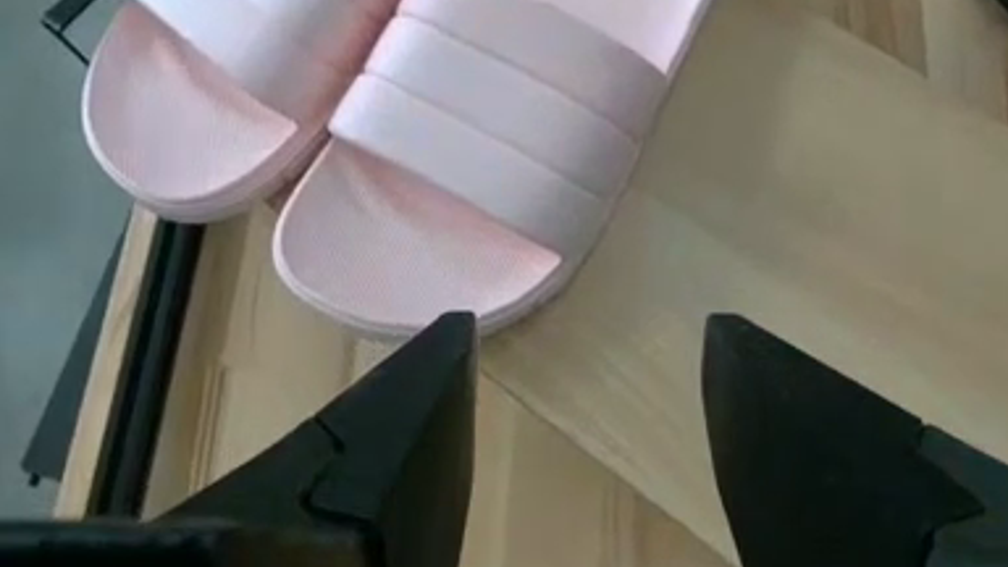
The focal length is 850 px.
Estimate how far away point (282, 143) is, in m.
0.300
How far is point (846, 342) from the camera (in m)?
0.296
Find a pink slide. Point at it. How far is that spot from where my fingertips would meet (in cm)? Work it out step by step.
Where the fingertips would meet: pixel (607, 358), depth ~ 11.0 cm
Pink slide: pixel (455, 198), depth ~ 27.7 cm
Forward = object depth - fingertip depth = 27.7 - 11.0 = 16.7 cm
Right of the fingertips ~ -3.4 cm
Down from the fingertips ~ -2.3 cm
Total distance = sqrt(forward**2 + right**2 + down**2) = sqrt(16.7**2 + (-3.4)**2 + (-2.3)**2) = 17.2 cm
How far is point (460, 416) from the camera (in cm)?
8.7
